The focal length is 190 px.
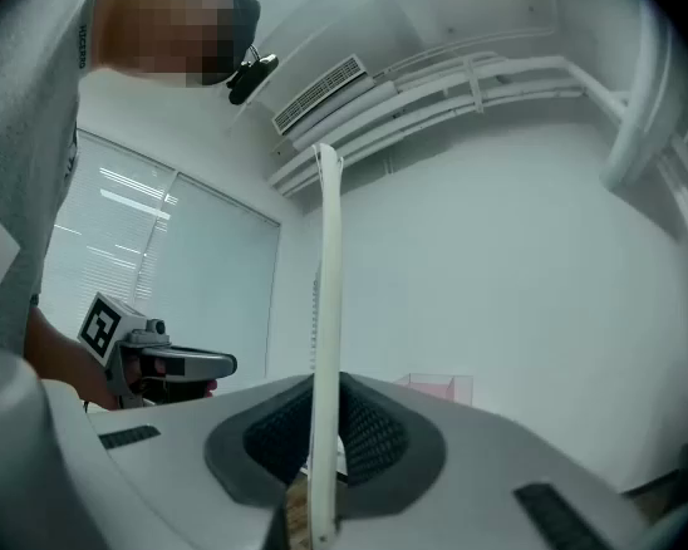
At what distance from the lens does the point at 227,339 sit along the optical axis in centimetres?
122.6

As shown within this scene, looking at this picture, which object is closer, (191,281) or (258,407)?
(258,407)

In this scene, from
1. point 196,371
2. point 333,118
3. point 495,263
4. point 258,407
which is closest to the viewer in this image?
point 258,407

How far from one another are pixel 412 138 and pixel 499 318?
4.863 feet

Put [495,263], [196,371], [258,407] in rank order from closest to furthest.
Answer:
[258,407], [196,371], [495,263]

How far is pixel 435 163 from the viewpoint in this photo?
122.9cm

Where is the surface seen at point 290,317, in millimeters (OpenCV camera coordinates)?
(-489, 388, 1672)

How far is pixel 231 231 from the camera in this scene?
1374 millimetres

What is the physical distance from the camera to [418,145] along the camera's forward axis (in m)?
1.338

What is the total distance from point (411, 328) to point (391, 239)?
61.8cm

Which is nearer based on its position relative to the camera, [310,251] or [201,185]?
[201,185]

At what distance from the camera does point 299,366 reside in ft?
4.732

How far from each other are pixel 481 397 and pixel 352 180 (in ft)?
6.221

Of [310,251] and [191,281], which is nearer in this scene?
[191,281]

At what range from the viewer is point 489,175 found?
991 mm

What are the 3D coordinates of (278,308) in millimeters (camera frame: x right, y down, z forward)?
(-584, 295, 1603)

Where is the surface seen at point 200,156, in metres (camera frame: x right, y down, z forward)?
(-1.164, -1.007, 1.178)

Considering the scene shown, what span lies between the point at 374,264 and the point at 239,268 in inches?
41.81

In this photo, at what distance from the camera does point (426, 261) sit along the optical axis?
1.135 m

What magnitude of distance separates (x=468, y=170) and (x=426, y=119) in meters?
0.496

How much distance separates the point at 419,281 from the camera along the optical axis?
3.696 ft

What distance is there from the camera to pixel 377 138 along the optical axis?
1278mm

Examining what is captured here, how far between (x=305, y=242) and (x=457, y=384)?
5.471 feet
